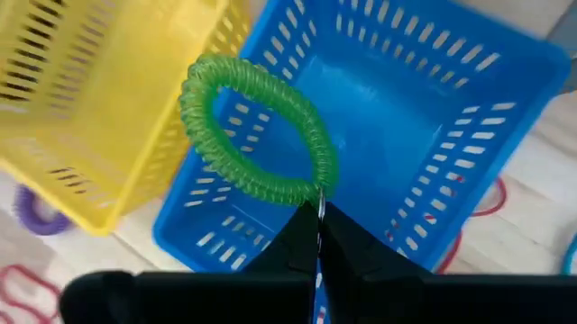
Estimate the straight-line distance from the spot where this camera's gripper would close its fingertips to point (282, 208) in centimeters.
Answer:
7.6

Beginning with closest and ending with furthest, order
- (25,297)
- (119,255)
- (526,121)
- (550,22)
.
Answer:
(526,121), (550,22), (119,255), (25,297)

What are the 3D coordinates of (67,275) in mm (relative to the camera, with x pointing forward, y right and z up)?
(225, -172, -87)

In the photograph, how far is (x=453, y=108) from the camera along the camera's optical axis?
0.156 metres

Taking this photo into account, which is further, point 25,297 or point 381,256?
point 25,297

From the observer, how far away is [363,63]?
16.7cm

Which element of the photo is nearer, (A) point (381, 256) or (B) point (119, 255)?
(A) point (381, 256)

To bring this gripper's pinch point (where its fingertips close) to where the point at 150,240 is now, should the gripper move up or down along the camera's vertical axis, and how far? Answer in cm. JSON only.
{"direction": "down", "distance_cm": 3.7}

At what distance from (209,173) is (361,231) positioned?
0.094m

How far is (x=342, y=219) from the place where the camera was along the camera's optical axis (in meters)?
0.088

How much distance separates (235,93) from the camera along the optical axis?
132 mm

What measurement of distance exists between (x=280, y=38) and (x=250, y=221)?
0.109 metres

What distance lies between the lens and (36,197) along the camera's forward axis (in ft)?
0.736

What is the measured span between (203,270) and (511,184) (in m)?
0.167

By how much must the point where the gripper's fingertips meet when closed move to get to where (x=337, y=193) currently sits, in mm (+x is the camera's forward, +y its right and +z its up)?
(67, 19, 1)

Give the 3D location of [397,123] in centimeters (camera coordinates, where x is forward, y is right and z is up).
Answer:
(16.7, 6.2, 2.3)

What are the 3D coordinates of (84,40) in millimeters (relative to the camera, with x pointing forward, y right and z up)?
(189, -133, 80)

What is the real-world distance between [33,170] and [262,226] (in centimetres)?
13.3

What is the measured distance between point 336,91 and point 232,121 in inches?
2.63

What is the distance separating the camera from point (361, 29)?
5.71 inches

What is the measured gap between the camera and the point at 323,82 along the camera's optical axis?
6.83 inches

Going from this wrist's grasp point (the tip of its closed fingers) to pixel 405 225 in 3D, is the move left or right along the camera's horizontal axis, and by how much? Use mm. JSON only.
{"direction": "right", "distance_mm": 48}

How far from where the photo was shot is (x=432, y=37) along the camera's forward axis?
126mm

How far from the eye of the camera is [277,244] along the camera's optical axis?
7.1 cm

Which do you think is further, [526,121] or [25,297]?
[25,297]

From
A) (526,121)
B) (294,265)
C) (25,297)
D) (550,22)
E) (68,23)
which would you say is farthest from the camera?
(25,297)

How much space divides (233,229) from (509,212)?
15.5 centimetres
